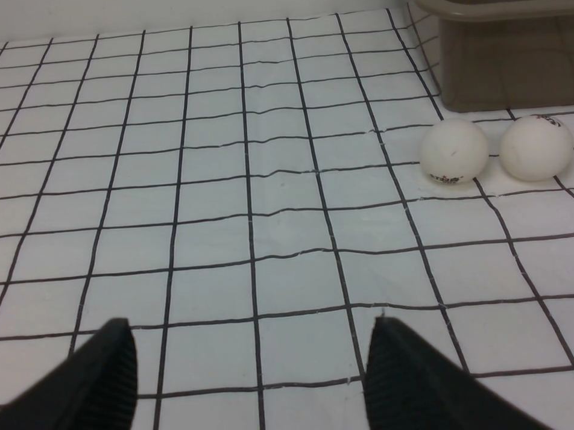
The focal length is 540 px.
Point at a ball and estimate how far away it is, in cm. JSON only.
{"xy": [456, 146], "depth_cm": 32.3}
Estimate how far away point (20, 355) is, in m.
0.28
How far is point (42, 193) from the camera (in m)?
0.38
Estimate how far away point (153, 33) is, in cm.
54.7
